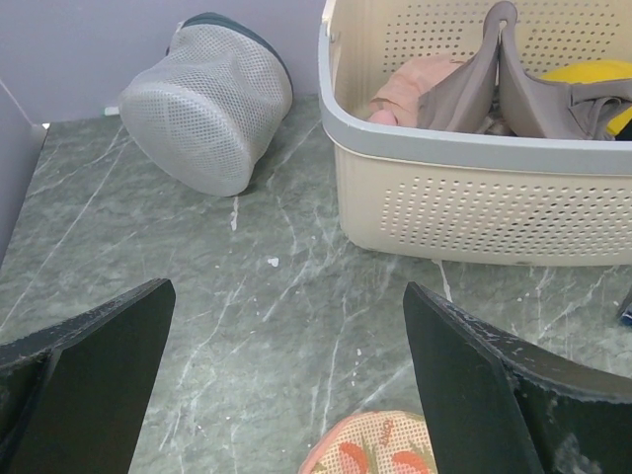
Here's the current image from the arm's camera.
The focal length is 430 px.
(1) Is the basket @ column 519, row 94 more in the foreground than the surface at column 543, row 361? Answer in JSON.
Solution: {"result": false}
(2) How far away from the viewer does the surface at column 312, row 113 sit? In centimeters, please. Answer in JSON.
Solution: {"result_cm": 59.7}
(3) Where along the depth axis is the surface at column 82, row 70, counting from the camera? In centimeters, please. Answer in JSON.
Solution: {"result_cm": 56.7}
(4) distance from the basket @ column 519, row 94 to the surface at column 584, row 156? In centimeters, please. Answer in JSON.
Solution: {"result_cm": 7.9}
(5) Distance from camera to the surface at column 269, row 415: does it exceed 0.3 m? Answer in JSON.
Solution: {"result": true}
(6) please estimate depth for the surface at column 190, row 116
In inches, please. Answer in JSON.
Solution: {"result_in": 16.3}
